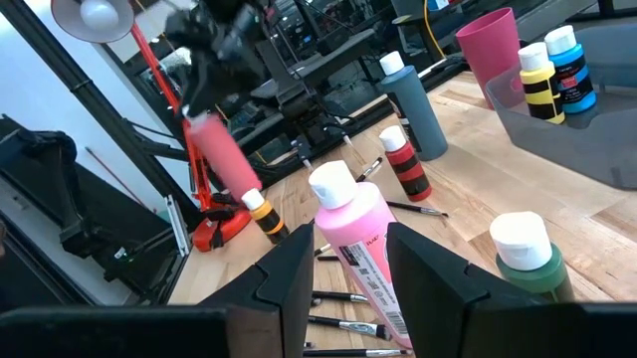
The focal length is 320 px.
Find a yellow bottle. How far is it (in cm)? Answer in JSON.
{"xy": [542, 94], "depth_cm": 38.8}
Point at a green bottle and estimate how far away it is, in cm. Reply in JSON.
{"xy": [530, 260], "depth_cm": 16.8}
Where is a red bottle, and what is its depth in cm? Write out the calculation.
Location: (399, 149)
Edges: (393, 169), (416, 158)
Size in the image = sqrt((416 - 393)^2 + (169 - 158)^2) = 25 px
True size ≈ 3.2 cm
Distance = focal length * true size / size in the image = 320 * 3.2 / 25 = 41.0 cm
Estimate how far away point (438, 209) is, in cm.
38.6
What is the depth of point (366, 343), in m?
0.286
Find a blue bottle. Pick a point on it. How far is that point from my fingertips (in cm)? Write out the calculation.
Where the fingertips would meet: pixel (355, 234), depth ≈ 10.9 cm
Blue bottle: pixel (578, 94), depth ≈ 38.5 cm
Ahead = object depth - fingertip depth = 38.5 - 10.9 = 27.6 cm
Right of the fingertips ≈ 29.7 cm
Down from the fingertips ≈ -12.1 cm
Total distance = sqrt(ahead^2 + right^2 + down^2) = sqrt(27.6^2 + 29.7^2 + (-12.1)^2) = 42.3 cm
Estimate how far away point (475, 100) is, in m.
0.577
